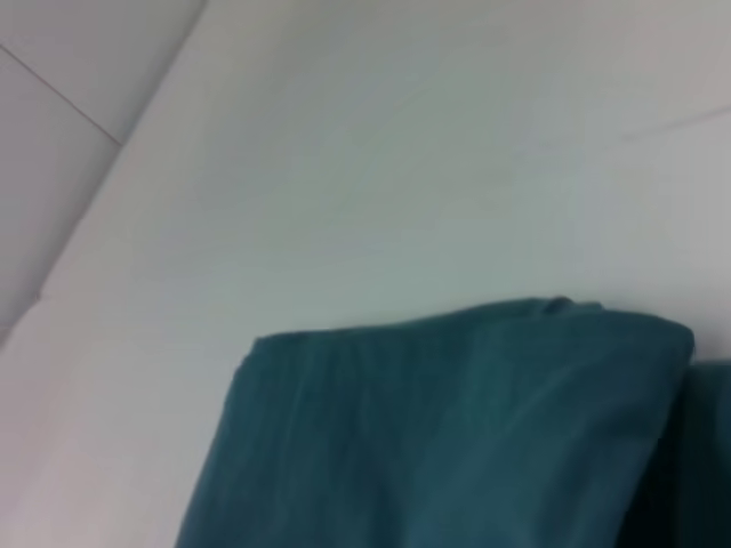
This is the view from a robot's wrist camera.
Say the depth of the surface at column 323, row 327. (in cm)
Approx. 39.0 centimeters.
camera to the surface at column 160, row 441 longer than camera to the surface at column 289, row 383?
Yes.
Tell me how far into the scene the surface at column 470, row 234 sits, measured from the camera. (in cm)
Approx. 35.7 centimeters.
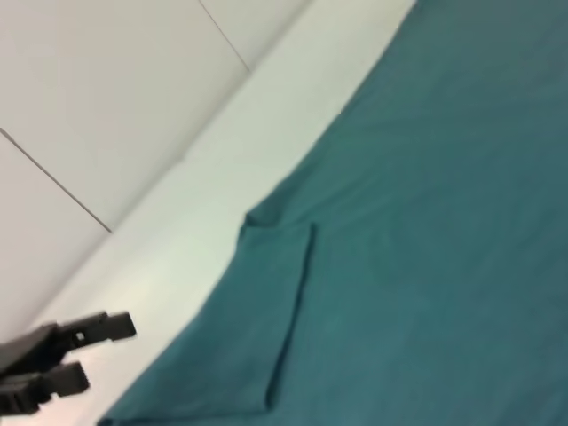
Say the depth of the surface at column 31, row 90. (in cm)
Approx. 76.6 centimeters.
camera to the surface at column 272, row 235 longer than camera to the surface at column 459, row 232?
Yes.
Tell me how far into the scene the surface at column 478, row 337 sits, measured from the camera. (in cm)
Approx. 32.1 centimeters.
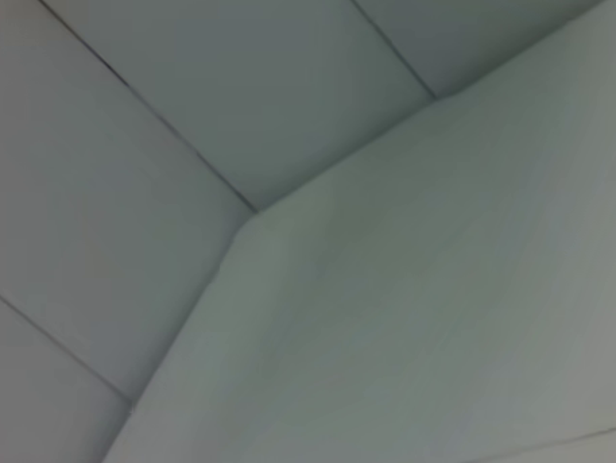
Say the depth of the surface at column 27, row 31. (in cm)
Approx. 110.3 centimeters.
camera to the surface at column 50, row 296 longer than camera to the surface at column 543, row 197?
Yes.
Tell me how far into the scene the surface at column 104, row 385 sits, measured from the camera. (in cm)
Approx. 102.5 centimeters.
